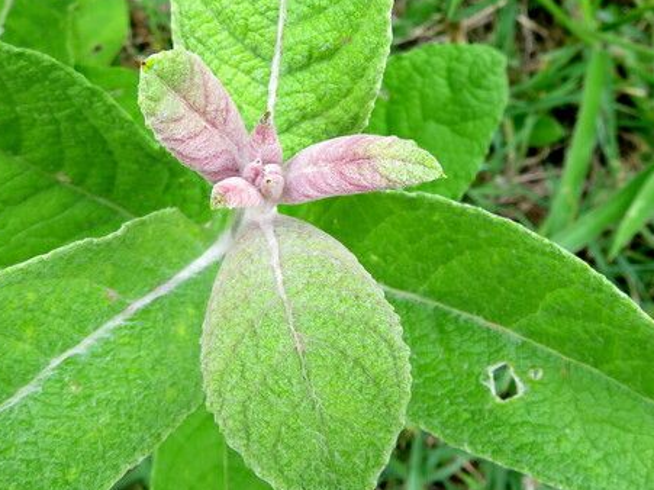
Operator: what is distance of the purple-tinged young leaf at (356, 167) to the camera
I need it in mm.
Robot: Estimated at 262 millimeters.
Operator: Could you check which is nearer to the camera, the point at (332, 383) or the point at (557, 15)?
Robot: That's the point at (332, 383).
Operator: Depth reading at the point at (267, 51)? I need it in mm.
Robot: The camera is 291 millimeters from the point at (267, 51).
Operator: the depth at the point at (583, 363)? I need it in mm.
Robot: 290 millimeters.
Operator: The point at (557, 15) from the purple-tinged young leaf at (356, 167), distance? I need it in mm.
Robot: Close to 288 millimeters.
Operator: what is distance between the point at (267, 51) and the point at (332, 383)
I need it in mm.
Robot: Approximately 66 millimeters.
